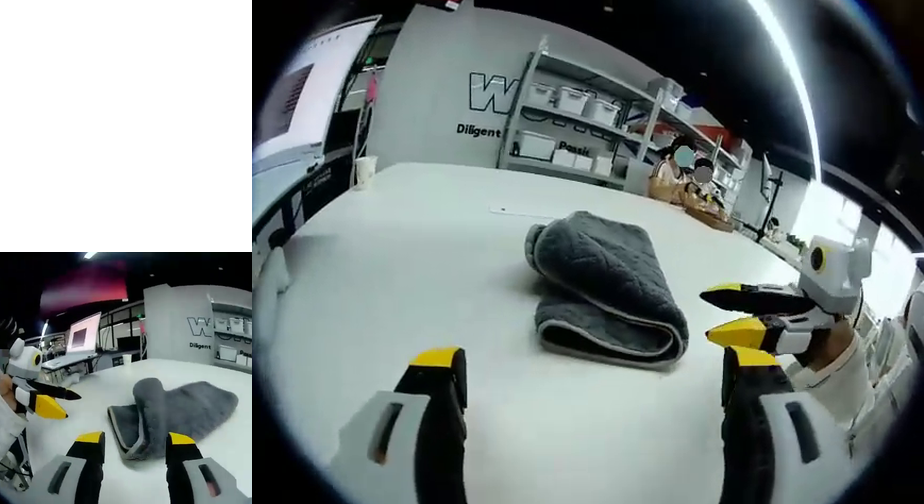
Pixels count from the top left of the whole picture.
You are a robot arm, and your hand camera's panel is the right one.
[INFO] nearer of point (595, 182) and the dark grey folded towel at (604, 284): The dark grey folded towel at (604, 284).
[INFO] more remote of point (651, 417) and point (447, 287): Point (447, 287).
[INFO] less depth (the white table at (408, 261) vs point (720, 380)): Point (720, 380).
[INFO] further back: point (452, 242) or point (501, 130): Point (501, 130).
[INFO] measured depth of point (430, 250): 26.3 cm.
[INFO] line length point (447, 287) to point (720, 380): 32.6 cm.
